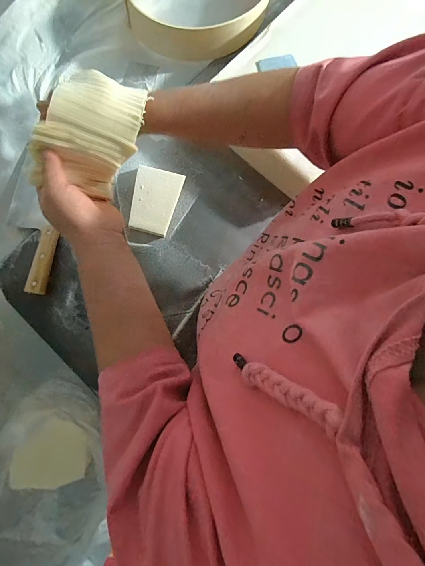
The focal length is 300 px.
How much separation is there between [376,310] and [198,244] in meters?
0.37

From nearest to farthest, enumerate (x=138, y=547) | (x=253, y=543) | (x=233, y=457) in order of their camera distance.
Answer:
(x=253, y=543) < (x=233, y=457) < (x=138, y=547)

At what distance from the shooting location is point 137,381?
0.938 ft

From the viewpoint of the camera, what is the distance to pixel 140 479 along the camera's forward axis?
24.6 cm

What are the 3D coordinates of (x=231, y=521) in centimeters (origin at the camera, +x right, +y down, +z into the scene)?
(0.6, 11.7, 18.6)

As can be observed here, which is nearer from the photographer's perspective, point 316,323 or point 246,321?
point 316,323

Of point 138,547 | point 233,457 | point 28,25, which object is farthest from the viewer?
point 28,25

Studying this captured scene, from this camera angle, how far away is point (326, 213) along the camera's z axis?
27.2 cm

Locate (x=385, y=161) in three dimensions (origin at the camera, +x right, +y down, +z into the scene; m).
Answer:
(0.126, -0.095, 0.237)

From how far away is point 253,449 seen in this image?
0.660ft

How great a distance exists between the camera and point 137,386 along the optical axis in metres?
0.29

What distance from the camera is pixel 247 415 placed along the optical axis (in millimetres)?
219

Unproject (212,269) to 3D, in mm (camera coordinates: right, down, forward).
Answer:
(-5, -32, 534)

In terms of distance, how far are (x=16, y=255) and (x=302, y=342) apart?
46.9 cm

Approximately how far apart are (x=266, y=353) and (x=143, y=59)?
0.59 m

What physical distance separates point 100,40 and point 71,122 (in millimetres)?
421

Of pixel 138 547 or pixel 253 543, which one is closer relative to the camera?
pixel 253 543

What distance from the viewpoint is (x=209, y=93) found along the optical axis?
303mm

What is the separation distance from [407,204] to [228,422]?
0.18 meters

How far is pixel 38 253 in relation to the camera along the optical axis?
0.46 m

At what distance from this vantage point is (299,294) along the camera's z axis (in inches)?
9.10

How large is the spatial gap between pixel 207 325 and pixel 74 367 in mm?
294
